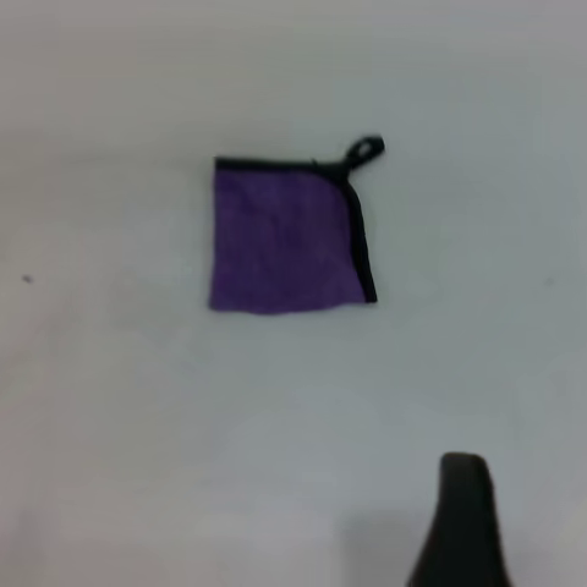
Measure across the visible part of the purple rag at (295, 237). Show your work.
Real size ≈ 11.3 cm
Endpoints: (293, 312), (299, 162)
Size in pixels = √((299 − 293)² + (312 − 162)²) = 150 px
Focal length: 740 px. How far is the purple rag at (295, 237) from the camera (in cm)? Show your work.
Distance from the camera = focal length × real size ÷ size in pixels = 740 × 11.3 ÷ 150 = 55.7 cm
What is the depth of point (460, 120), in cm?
58.0
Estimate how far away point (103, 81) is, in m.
0.57
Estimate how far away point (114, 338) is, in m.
0.51
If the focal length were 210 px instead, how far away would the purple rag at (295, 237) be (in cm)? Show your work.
Distance from the camera = focal length × real size ÷ size in pixels = 210 × 11.3 ÷ 150 = 15.8 cm
